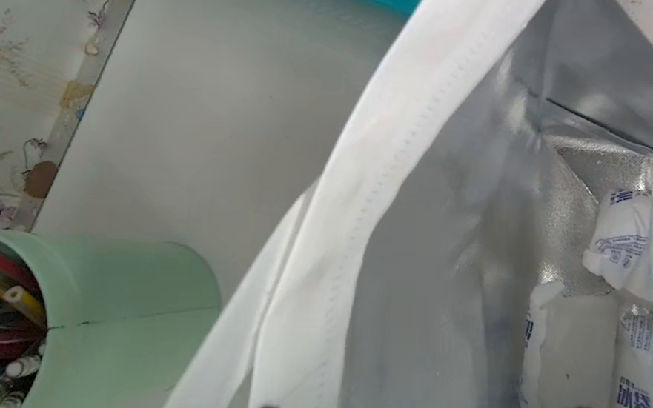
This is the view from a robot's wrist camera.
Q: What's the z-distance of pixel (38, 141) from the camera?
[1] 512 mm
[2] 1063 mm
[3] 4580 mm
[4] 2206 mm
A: 1
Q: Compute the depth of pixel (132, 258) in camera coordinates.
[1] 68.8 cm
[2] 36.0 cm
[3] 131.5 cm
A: 2
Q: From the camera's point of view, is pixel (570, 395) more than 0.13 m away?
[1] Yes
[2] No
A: 1
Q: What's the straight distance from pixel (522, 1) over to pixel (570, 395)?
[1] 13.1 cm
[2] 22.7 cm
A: 2
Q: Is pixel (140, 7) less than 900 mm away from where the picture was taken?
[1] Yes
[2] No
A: 1
